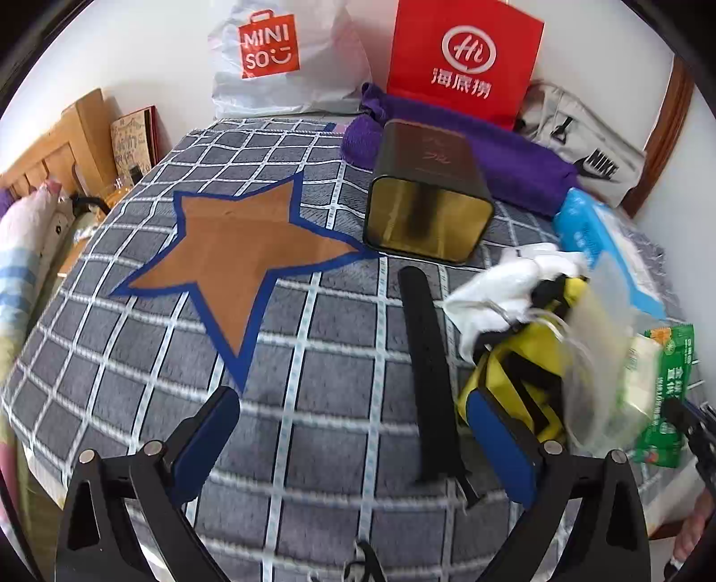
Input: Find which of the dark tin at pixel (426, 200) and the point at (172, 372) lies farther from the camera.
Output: The dark tin at pixel (426, 200).
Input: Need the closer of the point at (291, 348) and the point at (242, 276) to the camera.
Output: The point at (291, 348).
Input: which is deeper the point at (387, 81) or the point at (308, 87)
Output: The point at (387, 81).
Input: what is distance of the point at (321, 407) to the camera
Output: Around 130 millimetres.
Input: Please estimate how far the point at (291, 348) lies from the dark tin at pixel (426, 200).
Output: Around 115 millimetres.
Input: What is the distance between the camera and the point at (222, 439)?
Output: Around 89 millimetres.
